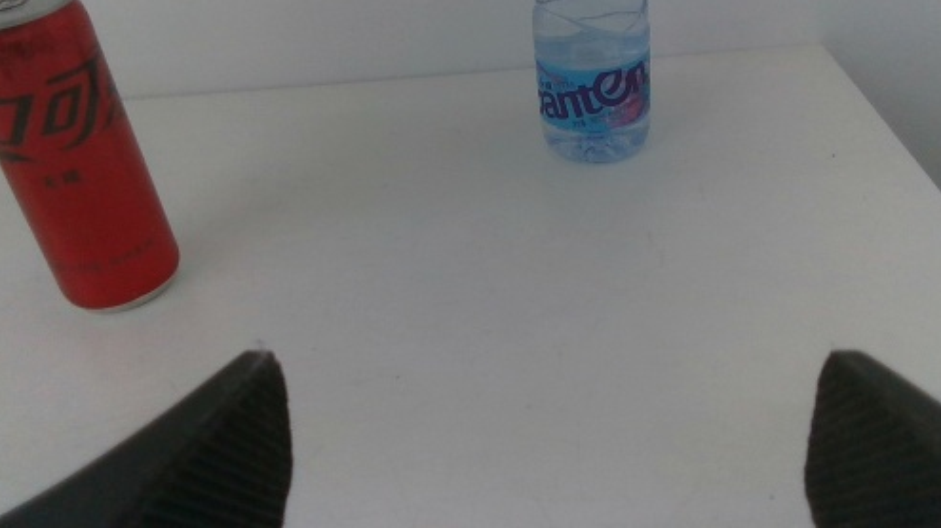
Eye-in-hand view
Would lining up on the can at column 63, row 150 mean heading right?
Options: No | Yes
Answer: No
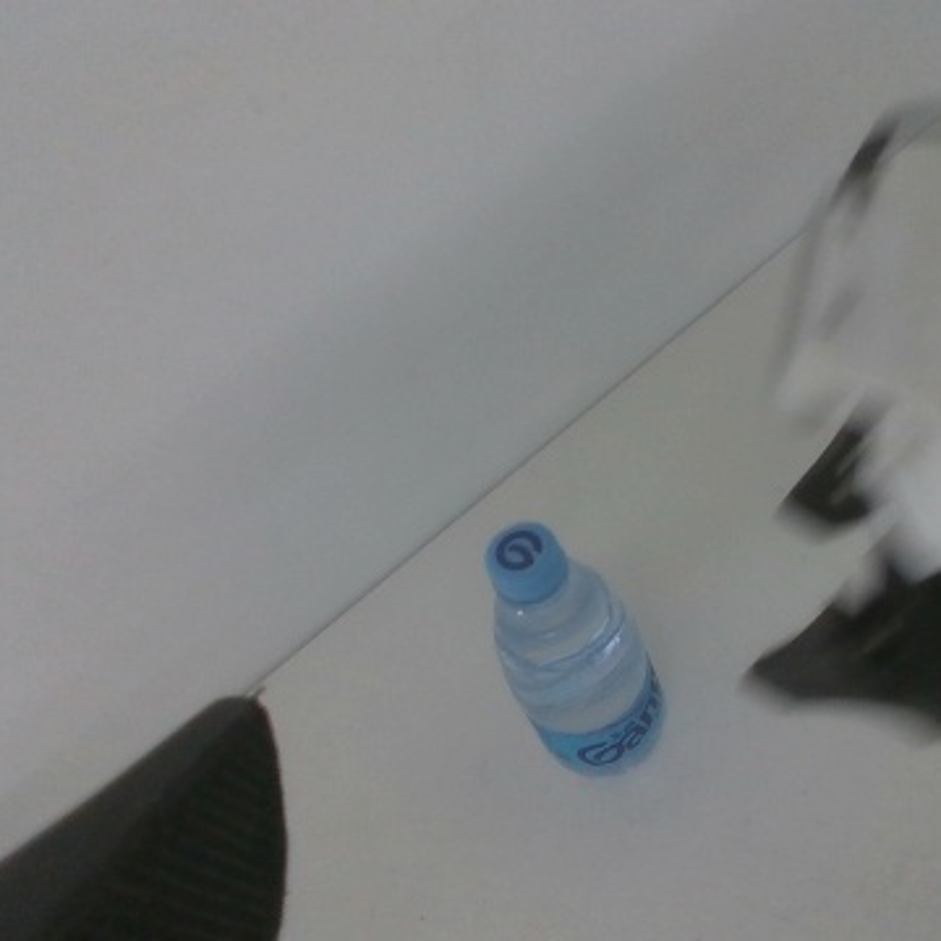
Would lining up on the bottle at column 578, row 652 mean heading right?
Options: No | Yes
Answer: No
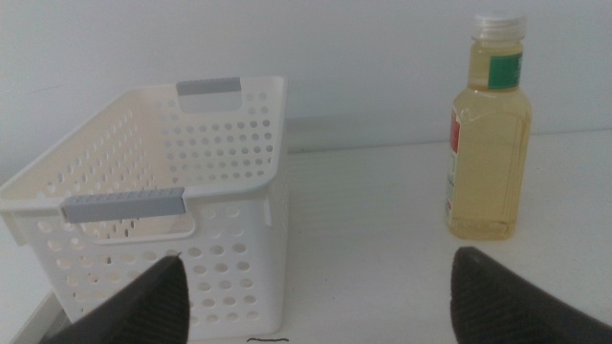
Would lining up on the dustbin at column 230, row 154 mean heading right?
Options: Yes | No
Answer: No
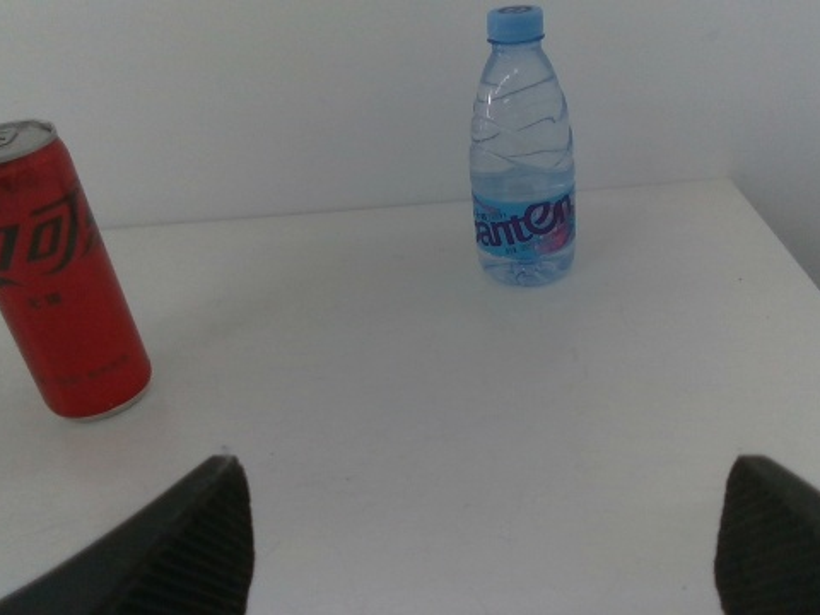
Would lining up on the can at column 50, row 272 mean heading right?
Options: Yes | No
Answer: No
